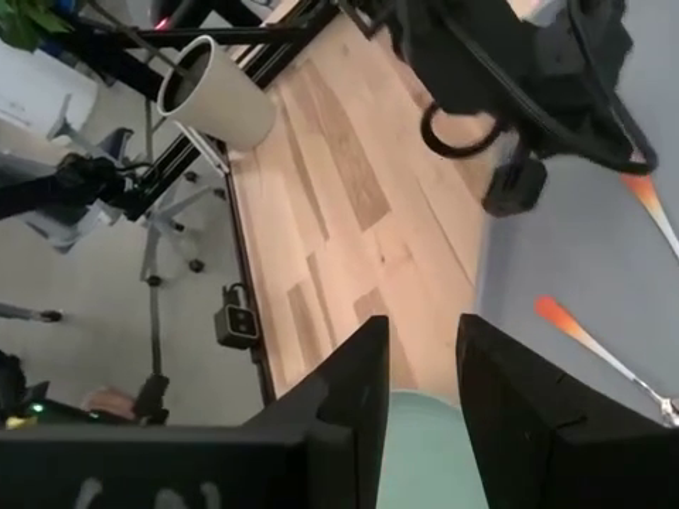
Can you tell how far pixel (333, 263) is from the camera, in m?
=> 0.569 m
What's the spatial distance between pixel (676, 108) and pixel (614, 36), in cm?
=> 14.8 cm
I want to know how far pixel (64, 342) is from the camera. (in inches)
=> 138.7 in
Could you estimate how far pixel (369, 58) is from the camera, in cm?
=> 65.9 cm
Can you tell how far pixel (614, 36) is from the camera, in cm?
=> 26.5 cm
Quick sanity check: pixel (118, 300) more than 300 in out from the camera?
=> nope
